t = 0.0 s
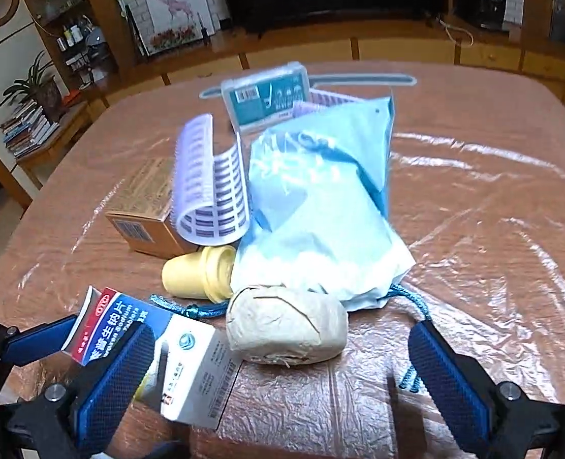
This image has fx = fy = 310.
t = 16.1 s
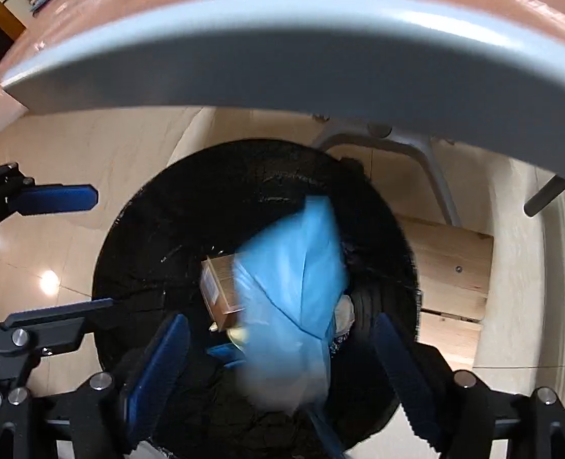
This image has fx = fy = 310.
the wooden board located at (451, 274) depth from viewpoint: 375 mm
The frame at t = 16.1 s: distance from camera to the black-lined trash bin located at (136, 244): 234 mm
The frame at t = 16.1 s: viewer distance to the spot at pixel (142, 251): 237 mm
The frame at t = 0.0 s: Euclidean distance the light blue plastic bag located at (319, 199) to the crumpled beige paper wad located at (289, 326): 61 mm
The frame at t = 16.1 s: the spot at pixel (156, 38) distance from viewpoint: 70 mm
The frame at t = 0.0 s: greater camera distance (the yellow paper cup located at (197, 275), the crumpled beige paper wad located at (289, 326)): the yellow paper cup
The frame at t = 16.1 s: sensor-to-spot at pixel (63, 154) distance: 1109 mm
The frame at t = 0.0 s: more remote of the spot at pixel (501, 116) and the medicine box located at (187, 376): the spot at pixel (501, 116)
